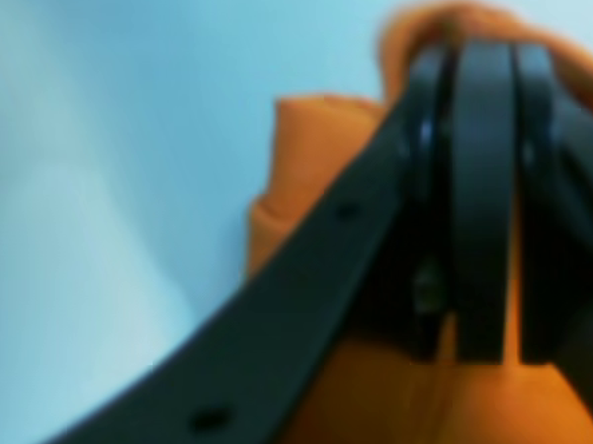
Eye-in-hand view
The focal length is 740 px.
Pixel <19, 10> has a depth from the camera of 10.9 inches.
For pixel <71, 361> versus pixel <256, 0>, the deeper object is pixel <71, 361>.
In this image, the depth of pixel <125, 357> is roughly 11.0 inches.
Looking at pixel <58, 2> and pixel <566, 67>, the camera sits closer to pixel <566, 67>.
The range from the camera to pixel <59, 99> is 10.8 inches.
